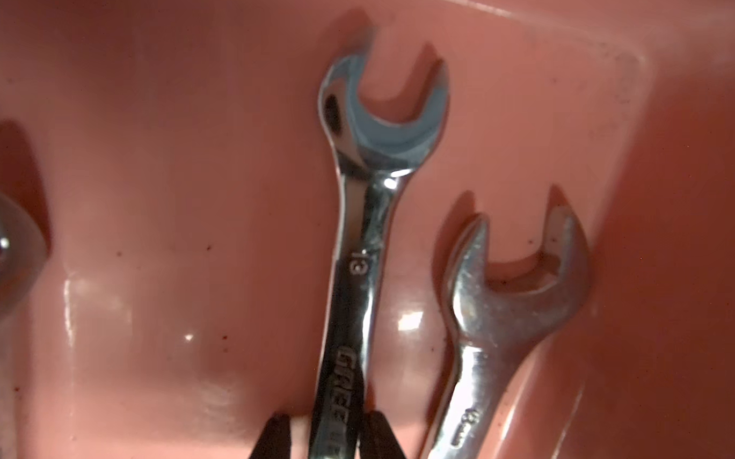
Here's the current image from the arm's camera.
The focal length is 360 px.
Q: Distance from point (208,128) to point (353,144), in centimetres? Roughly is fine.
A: 3cm
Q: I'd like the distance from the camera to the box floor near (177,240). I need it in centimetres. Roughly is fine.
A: 8cm
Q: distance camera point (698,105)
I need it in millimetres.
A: 76mm
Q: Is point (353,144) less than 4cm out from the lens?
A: no
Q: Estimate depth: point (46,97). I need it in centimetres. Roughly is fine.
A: 6cm
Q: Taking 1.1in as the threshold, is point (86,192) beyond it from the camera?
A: yes
